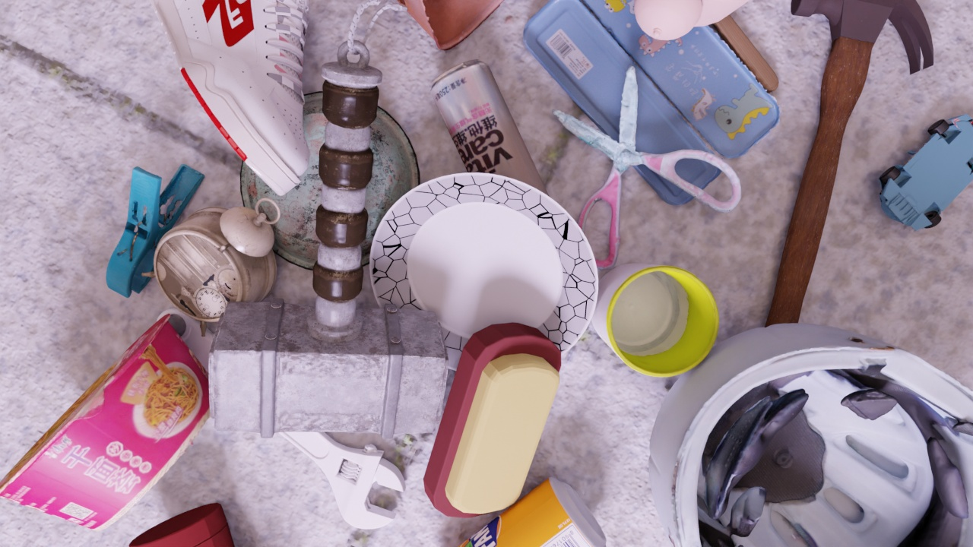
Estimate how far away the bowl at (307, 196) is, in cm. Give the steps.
Opposite edges: (394, 118), (275, 253)
Real size parallel to the image plane: about 15.3 cm
Apparent size = sqrt((394 - 275)^2 + (253 - 118)^2) = 180 px
Focal length: about 700 px
Depth = focal length * real size / apparent size = 700 * 15.3 / 180 = 59.5 cm
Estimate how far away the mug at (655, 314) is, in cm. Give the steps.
Opposite edges: (592, 320), (718, 320)
Real size parallel to the image plane: about 10.2 cm
Apparent size = 718 - 592 = 126 px
Depth = focal length * real size / apparent size = 700 * 10.2 / 126 = 56.7 cm
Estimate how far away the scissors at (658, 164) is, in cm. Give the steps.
Opposite edges: (554, 111), (740, 199)
Real size parallel to the image plane: about 17.1 cm
Apparent size = sqrt((740 - 554)^2 + (199 - 111)^2) = 206 px
Depth = focal length * real size / apparent size = 700 * 17.1 / 206 = 58.1 cm
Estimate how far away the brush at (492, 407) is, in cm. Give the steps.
Opposite edges: (523, 324), (459, 517)
Real size parallel to the image plane: about 16.6 cm
Apparent size = sqrt((523 - 459)^2 + (517 - 324)^2) = 203 px
Depth = focal length * real size / apparent size = 700 * 16.6 / 203 = 57.2 cm
